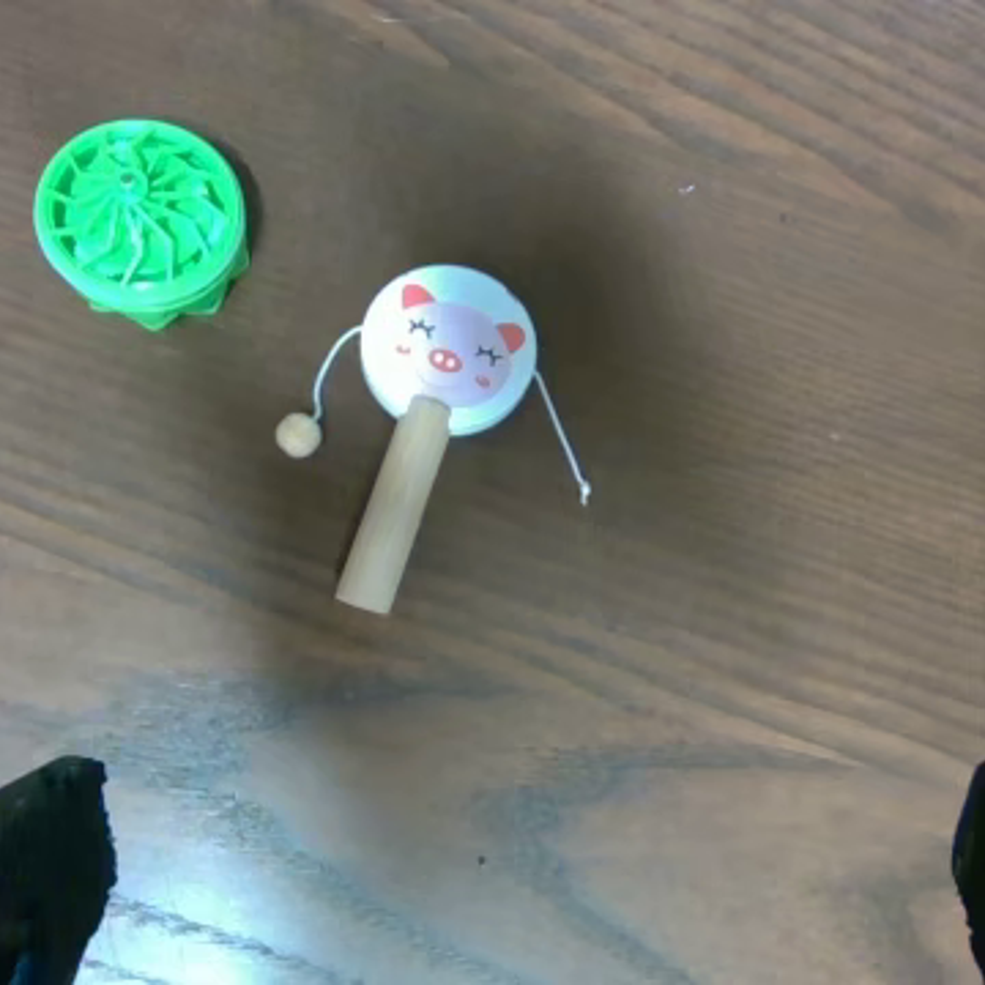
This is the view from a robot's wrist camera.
Gripper-to-green round toy alignment offset, please. (Unit: mm) No need to be exact. Format: JSON Positive means left and down.

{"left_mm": 97, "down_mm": -39}

Find: distance between gripper tips and the pig-faced rattle drum. (Unit: mm) No need to be exact. Format: JSON

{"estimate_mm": 174}

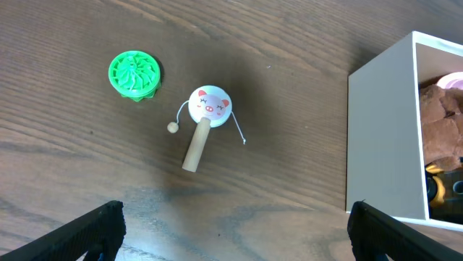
Gripper-to-green round toy alignment offset, please. (Unit: mm) No need to be exact. Format: JSON Count left and down as positive.

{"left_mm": 103, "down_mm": -20}

Find: distance between gripper tips and the pig-faced rattle drum. (Unit: mm) No need to be exact. Format: JSON

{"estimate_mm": 189}

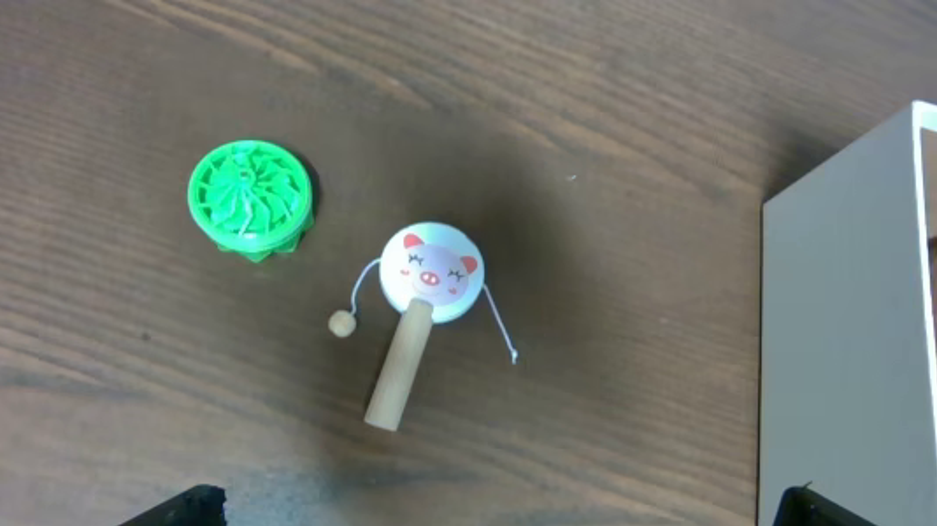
Gripper-to-green round toy alignment offset, please. (Unit: mm) No need to be exact. Format: JSON Use signs: + is left and down.

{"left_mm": 106, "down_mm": -14}

Find: distance between gripper tips and the pig-faced rattle drum. (Unit: mm) No need to be exact. Format: JSON

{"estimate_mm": 188}

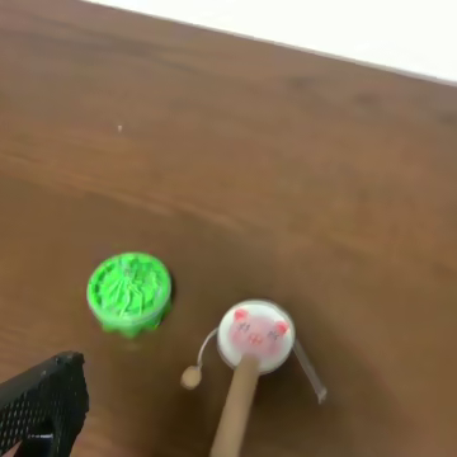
Find: distance between gripper tips and the green round toy. (Unit: mm) No need to be exact. Format: JSON

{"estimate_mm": 191}

